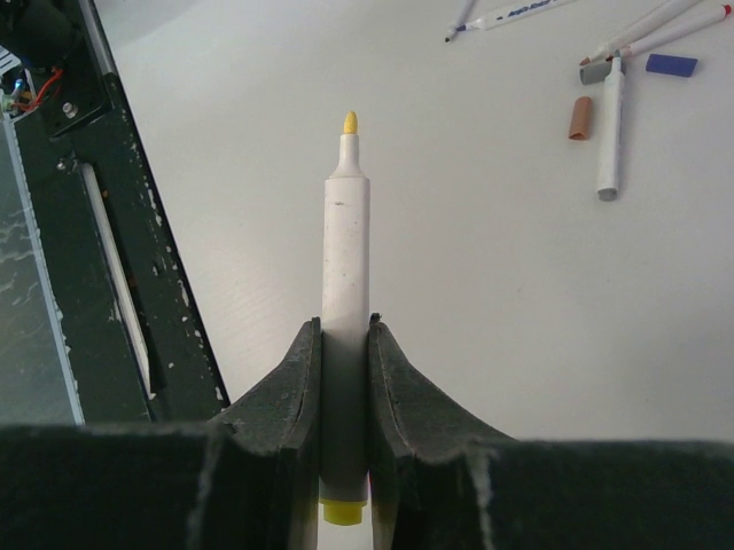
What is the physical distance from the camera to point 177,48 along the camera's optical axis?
470mm

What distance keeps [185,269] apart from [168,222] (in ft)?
0.163

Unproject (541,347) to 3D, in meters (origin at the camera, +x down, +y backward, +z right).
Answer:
(0.050, -0.341, 0.119)

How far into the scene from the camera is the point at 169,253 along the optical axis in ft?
1.373

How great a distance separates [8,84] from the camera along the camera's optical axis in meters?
0.501

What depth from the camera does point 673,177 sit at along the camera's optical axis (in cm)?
34.7

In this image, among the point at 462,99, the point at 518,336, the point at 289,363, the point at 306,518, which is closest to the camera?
the point at 306,518

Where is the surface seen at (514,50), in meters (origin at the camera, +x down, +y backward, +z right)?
(-0.178, -0.394, 0.117)

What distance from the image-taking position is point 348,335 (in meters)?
0.129

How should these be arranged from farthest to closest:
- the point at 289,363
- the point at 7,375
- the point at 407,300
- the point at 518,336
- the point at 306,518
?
the point at 7,375 → the point at 407,300 → the point at 518,336 → the point at 289,363 → the point at 306,518

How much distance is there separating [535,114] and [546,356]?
0.600 feet

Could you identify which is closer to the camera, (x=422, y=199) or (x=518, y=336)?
(x=518, y=336)

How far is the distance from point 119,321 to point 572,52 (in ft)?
1.393

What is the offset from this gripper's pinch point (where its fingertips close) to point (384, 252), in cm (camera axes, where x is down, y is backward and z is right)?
(-3.4, -23.0, 1.9)

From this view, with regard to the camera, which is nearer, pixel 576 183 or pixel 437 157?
pixel 576 183

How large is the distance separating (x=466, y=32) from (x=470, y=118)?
79 millimetres

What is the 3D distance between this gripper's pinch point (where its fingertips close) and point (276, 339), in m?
0.243

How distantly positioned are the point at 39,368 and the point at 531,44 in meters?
0.490

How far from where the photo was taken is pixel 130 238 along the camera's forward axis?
1.412 feet

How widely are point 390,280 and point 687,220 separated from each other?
0.207 m

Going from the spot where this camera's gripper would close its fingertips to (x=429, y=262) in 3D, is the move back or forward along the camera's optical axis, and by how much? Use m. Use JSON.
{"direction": "forward", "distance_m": 0.221}

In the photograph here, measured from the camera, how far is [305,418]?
8.0 cm

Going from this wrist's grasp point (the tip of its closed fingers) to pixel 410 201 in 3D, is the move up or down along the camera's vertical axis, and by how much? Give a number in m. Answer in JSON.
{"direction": "up", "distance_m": 0.074}

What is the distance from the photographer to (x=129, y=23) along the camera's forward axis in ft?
1.608

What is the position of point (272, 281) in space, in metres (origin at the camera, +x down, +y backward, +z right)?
(0.005, -0.394, -0.076)

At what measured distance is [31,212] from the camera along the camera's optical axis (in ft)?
1.499

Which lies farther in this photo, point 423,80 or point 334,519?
point 423,80
